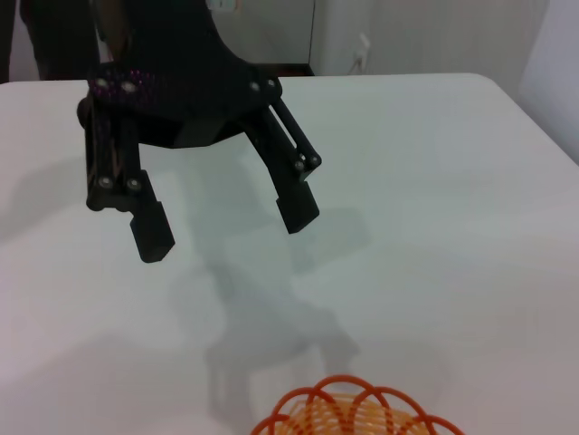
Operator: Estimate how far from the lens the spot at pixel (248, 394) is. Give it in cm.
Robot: Roughly 35.2 cm.
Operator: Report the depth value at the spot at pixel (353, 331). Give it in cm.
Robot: Its depth is about 39.8 cm.
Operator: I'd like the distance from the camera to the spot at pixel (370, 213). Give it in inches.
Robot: Maybe 19.6 in.
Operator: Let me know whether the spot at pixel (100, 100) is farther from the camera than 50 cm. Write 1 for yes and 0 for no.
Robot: 0
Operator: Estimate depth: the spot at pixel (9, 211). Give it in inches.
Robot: The spot at pixel (9, 211) sits about 17.9 in away.
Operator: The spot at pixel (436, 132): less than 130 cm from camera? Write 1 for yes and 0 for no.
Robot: 1
